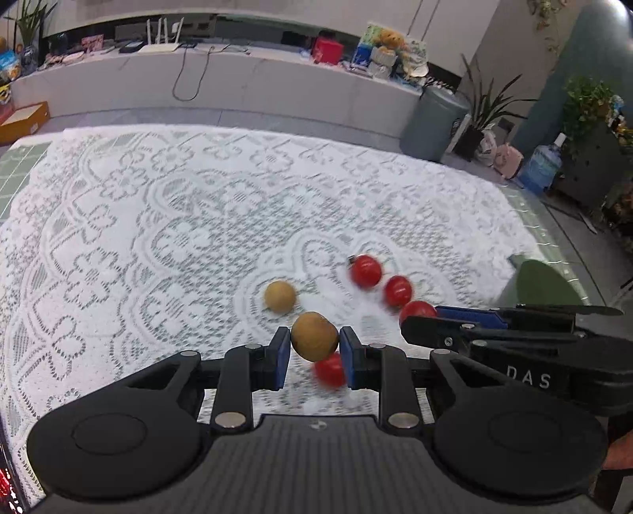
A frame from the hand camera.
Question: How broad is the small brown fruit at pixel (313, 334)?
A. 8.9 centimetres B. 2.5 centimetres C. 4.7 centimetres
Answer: B

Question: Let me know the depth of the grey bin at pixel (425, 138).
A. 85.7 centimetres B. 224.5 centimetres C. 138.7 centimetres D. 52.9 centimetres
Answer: C

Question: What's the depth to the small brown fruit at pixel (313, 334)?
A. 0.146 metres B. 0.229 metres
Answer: A

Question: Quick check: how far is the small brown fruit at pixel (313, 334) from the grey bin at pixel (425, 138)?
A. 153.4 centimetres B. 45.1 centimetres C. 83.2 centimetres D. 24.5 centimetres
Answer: A

